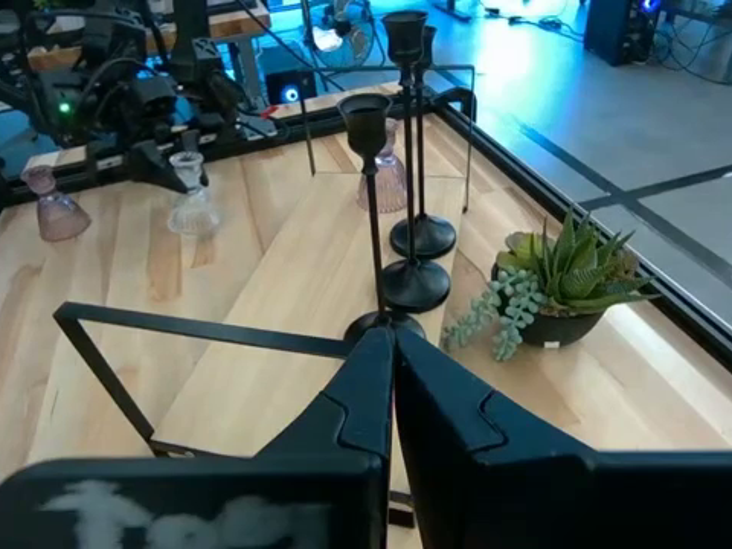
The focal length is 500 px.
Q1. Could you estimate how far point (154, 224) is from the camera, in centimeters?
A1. Close to 67.5 cm.

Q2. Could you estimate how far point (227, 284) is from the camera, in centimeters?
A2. Close to 56.3 cm.

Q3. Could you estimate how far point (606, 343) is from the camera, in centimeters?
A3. Close to 45.4 cm.

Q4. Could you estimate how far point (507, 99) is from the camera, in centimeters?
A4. Close to 298.4 cm.

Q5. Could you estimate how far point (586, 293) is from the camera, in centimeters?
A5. Close to 39.0 cm.

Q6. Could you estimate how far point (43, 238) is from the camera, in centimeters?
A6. Close to 67.3 cm.

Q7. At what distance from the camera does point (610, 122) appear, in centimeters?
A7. Point (610, 122) sits about 263.7 cm away.

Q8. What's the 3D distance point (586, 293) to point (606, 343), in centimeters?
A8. Just about 9.3 cm.

